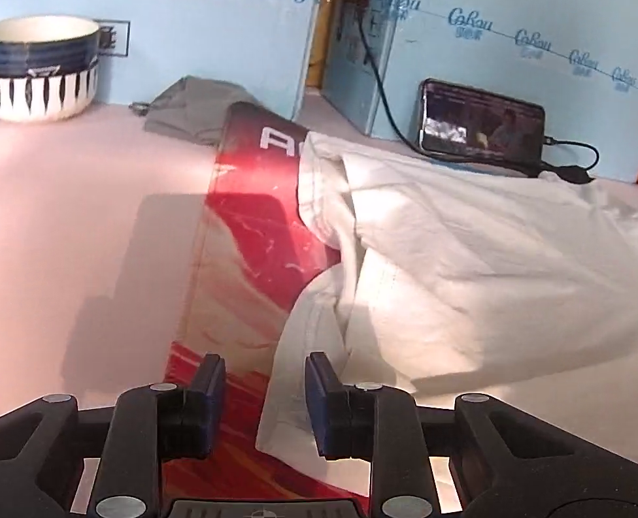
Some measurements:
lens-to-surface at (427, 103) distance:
45.4 centimetres.
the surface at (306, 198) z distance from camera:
30.5 centimetres.
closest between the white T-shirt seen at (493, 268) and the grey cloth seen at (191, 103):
The white T-shirt.
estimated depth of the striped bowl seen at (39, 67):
32.0 centimetres.
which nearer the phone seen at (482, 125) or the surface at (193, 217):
The surface at (193, 217).
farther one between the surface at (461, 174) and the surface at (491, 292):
The surface at (461, 174).
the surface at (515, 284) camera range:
25.2 centimetres.
